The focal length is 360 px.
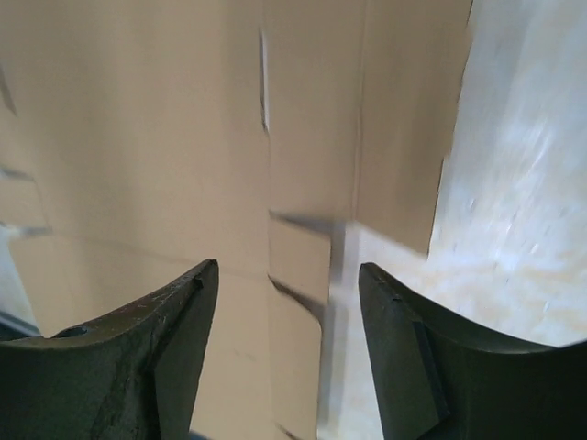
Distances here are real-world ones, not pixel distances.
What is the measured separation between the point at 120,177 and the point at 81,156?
0.04 meters

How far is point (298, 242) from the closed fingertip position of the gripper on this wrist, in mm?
121

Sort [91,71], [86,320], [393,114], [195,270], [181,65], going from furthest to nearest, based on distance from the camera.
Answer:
1. [86,320]
2. [91,71]
3. [181,65]
4. [393,114]
5. [195,270]

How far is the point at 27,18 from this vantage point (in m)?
0.28

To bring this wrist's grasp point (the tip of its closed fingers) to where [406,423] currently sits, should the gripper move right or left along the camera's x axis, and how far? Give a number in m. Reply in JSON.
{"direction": "right", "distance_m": 0.032}

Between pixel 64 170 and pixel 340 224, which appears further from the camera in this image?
pixel 64 170

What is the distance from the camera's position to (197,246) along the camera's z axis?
0.31 metres

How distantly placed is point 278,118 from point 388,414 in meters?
0.18

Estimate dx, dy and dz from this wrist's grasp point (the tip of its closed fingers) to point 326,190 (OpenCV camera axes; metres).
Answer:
(0.026, -0.042, 0.096)

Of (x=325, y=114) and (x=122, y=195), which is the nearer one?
(x=325, y=114)

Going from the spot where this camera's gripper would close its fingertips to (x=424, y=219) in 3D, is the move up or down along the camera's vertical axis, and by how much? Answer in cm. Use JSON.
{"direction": "up", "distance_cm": 2.2}

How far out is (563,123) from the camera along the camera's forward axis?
0.18 metres

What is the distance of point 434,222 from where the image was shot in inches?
8.97

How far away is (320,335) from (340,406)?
8.7cm

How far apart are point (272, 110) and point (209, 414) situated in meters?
0.35

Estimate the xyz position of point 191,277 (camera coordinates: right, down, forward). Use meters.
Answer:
(-0.034, 0.018, 0.120)

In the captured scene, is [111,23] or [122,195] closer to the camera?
[111,23]

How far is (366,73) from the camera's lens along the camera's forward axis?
20.7cm

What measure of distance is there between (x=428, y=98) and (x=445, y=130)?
0.02 meters

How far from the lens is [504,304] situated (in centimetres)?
23.3

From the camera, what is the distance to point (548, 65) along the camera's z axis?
6.92 inches

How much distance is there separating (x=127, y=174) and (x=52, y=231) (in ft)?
0.47

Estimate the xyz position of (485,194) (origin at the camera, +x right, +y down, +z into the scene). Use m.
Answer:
(0.113, -0.017, 0.211)

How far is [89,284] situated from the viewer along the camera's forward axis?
0.39 m

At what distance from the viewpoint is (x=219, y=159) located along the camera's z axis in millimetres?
264

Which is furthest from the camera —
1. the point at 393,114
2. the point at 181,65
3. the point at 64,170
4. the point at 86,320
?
the point at 86,320

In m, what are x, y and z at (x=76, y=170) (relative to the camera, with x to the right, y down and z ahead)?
(-0.197, -0.048, 0.323)
